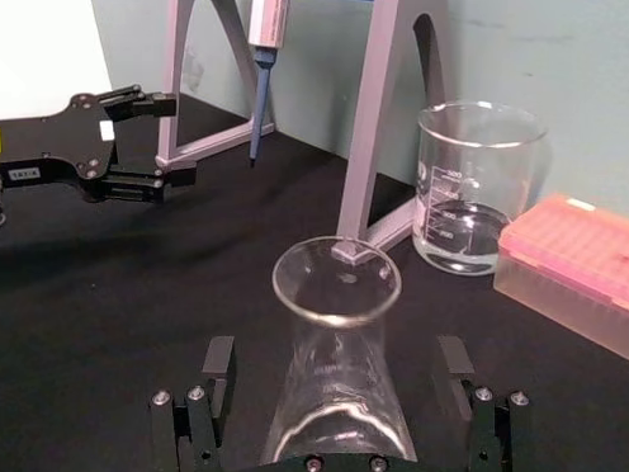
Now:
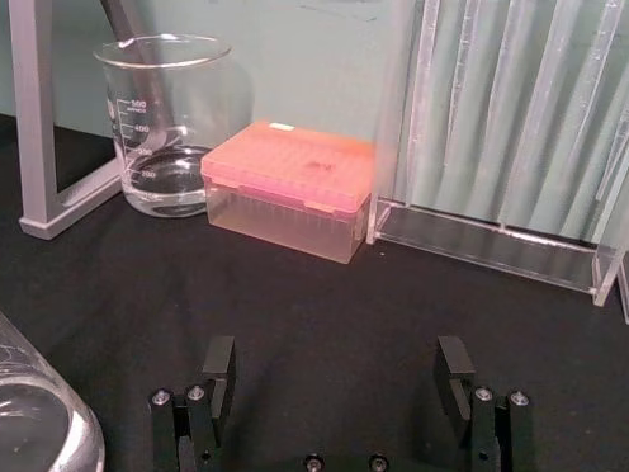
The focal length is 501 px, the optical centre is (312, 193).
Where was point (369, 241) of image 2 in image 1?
out of view
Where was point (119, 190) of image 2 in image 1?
[409, 235]
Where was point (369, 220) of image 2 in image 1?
out of view
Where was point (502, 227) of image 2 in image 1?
out of view
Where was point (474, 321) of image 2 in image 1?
out of view
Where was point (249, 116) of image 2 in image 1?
[540, 184]
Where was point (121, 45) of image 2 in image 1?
[434, 109]
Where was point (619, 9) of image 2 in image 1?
out of view
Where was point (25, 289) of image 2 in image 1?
hidden
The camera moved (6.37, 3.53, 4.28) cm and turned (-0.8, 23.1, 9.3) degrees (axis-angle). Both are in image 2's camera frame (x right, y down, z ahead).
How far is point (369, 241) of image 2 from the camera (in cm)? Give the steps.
Match in image 1: out of view, so can't triangulate
Depth ≈ 35.5 cm
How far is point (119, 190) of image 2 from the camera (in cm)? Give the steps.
Match in image 1: (409, 235)
Lens distortion: small
Without the rotation = (409, 235) rotated by (0.8, -23.1, -9.3) degrees = (210, 228)
Disparity in x = 210 - 119 = 91 px
Pixels from centre = 210 - 312 = -102 px
Depth = (focal length · move right - pixels from centre · move ahead) / disparity = (501 · 6.37 - (-102) · 4.28) / 91 = (3191.37 - (-436.56)) / 91 = 3627.93 / 91 = 39.9 cm
